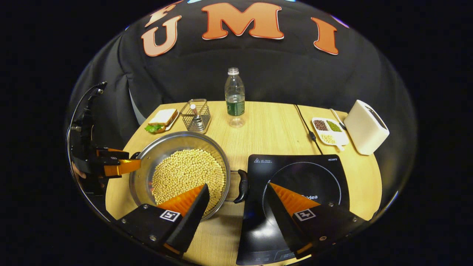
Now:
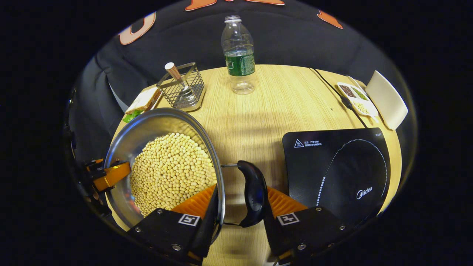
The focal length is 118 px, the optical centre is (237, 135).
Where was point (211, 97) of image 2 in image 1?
[214, 126]
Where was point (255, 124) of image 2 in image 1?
[238, 148]
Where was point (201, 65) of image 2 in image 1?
[210, 95]
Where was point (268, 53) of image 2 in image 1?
[263, 91]
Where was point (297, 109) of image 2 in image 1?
[269, 140]
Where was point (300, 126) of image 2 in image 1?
[268, 152]
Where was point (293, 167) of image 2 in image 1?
[251, 173]
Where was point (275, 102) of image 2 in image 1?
[255, 135]
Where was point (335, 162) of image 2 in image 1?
[280, 174]
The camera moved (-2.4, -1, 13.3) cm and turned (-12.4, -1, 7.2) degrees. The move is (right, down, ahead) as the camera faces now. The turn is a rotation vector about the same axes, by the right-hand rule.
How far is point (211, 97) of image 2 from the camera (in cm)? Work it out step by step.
Same point in image 1: (214, 126)
Lens distortion: too large to triangulate
Depth by eye ≈ 26.9 cm
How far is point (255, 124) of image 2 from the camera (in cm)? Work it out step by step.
Same point in image 1: (238, 148)
Lens distortion: small
With the camera's turn undone = (238, 148) rotated by (12.4, 1, -7.2) degrees = (240, 122)
Disparity in x = 240 - 255 = -15 px
Pixels from centre = 240 - 237 = 3 px
Depth = (focal length × move right - pixels from centre × move ahead) / disparity = (118 × (-2.4) - 3 × 13.3) / (-15) = (-283.2 - 39.9) / (-15) = -323.1 / (-15) = 21.5 cm
